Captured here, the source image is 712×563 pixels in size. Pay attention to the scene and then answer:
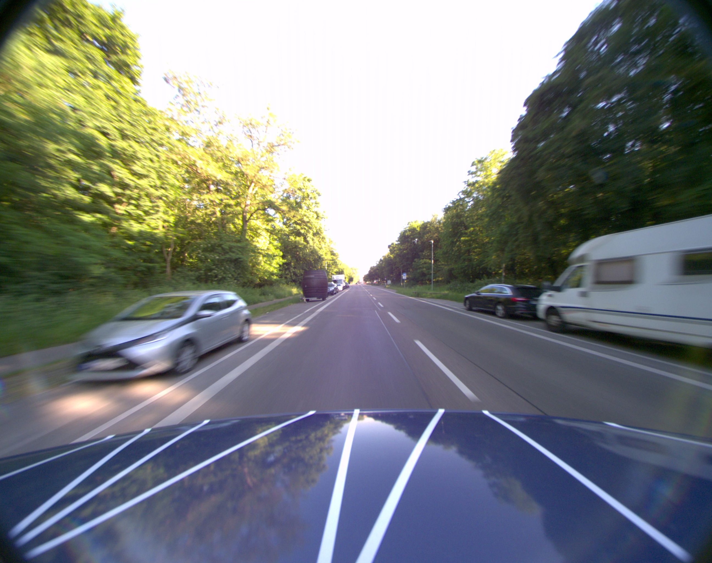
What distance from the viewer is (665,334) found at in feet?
15.5

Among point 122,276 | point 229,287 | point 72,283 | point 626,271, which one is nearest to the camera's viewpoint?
point 626,271

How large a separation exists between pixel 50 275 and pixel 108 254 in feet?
9.15

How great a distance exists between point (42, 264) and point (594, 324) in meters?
17.1

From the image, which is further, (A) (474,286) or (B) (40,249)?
(A) (474,286)

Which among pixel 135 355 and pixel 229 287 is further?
pixel 229 287

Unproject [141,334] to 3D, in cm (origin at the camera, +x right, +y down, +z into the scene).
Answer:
(-361, 84, 417)

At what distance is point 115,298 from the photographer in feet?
37.0

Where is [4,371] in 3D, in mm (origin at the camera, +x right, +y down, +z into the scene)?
(-7871, 1937, 5578)

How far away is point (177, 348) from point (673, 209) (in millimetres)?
15430

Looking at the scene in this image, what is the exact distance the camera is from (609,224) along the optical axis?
11.2 meters

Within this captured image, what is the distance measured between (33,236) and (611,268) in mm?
18641

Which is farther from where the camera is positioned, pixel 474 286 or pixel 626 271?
pixel 474 286

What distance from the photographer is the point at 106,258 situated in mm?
11335

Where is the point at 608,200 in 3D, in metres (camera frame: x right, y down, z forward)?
(10.25, -3.40, 10.22)

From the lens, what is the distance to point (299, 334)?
8.26 metres

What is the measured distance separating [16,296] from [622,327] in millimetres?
16549

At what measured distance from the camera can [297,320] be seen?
11.4 metres

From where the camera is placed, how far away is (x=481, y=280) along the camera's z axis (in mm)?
28980

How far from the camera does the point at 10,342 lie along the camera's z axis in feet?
21.0

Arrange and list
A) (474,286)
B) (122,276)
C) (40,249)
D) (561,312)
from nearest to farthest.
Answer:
(561,312)
(40,249)
(122,276)
(474,286)

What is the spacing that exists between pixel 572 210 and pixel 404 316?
10.1m

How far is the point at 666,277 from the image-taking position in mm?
4763
